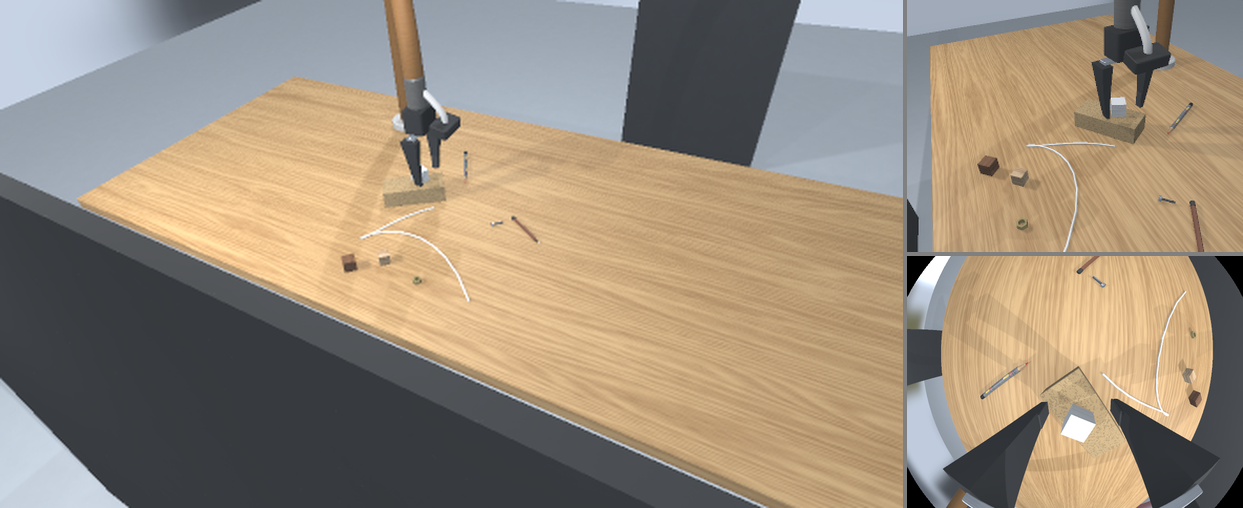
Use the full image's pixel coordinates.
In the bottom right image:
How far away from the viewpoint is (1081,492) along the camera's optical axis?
0.26 m

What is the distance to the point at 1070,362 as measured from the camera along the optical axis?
180mm

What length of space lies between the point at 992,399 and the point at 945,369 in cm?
22.6

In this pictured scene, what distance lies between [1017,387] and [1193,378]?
0.35 meters

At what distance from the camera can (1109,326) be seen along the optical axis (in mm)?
166

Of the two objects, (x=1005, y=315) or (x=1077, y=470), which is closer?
(x=1005, y=315)

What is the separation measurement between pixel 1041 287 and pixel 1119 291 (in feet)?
0.45

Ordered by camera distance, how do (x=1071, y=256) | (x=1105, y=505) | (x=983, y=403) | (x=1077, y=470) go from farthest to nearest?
1. (x=1105, y=505)
2. (x=1077, y=470)
3. (x=983, y=403)
4. (x=1071, y=256)

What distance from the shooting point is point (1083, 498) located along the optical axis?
0.906ft

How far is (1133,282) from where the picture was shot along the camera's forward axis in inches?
5.63

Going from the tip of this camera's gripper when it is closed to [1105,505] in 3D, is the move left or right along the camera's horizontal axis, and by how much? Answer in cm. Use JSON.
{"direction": "right", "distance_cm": 13.4}

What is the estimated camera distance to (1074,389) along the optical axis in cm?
14.7

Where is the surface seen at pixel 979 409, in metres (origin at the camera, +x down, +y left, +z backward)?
(0.065, 0.226, -0.206)

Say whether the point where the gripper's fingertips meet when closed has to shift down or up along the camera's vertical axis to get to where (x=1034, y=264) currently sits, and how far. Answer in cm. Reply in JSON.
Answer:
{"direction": "up", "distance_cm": 26.4}

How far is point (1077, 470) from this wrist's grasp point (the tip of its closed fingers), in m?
0.21

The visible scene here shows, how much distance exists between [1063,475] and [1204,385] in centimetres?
45.6

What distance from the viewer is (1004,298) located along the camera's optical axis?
0.15 m

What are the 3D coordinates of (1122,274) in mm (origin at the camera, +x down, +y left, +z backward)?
(-203, -88, -141)

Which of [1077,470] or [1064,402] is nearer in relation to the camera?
[1064,402]

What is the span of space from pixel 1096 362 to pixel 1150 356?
100 mm

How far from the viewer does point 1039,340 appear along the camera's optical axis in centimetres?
17.4

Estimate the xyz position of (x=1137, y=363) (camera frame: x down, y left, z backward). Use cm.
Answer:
(-3.1, -10.5, -17.7)

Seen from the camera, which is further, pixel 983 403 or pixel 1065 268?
pixel 983 403

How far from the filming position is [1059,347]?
0.17 m

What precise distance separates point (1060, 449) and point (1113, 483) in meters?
0.23

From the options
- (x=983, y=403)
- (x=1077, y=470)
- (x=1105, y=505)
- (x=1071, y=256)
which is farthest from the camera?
(x=1105, y=505)

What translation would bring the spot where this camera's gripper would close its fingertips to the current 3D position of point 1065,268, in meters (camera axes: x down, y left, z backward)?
(-0.236, 0.023, -0.009)
